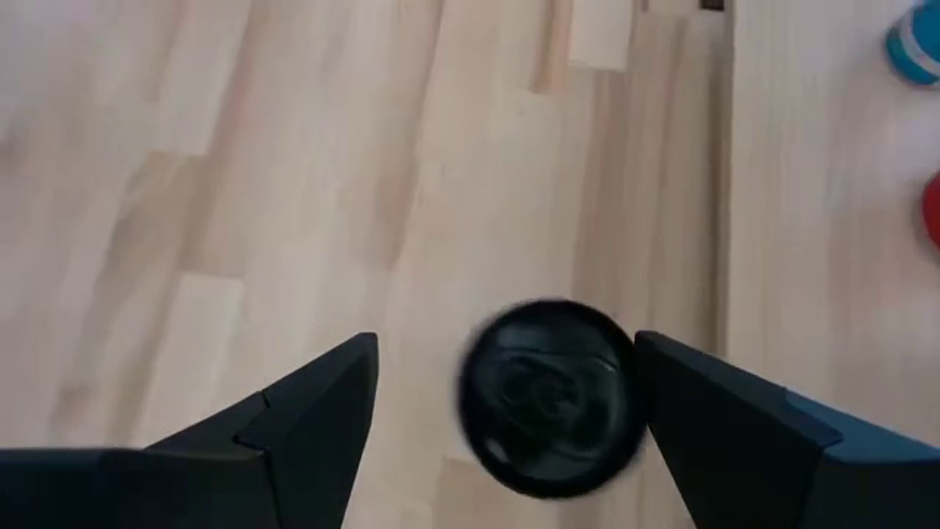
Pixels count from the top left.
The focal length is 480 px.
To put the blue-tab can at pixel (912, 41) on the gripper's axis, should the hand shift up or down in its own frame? You'd move up.
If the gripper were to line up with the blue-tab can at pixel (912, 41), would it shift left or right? Pretty sure it's right.
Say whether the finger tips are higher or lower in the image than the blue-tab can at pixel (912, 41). In the image, the finger tips appear lower than the blue-tab can at pixel (912, 41).
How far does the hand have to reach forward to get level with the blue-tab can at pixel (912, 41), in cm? Around 19.5 cm to go.
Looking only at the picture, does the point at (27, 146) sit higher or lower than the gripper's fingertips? The point at (27, 146) is higher in the picture.
